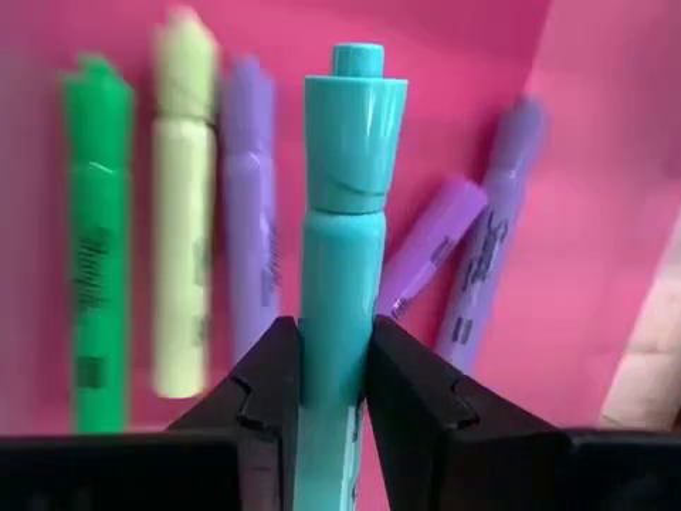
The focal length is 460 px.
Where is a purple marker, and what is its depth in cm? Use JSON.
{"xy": [524, 122], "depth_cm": 17.8}
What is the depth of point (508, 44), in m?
0.183
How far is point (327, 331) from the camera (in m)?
0.089
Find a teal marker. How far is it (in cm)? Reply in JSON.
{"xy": [353, 100], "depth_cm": 7.5}
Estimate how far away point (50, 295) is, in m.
0.157
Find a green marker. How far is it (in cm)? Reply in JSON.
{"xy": [98, 91], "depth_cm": 12.9}
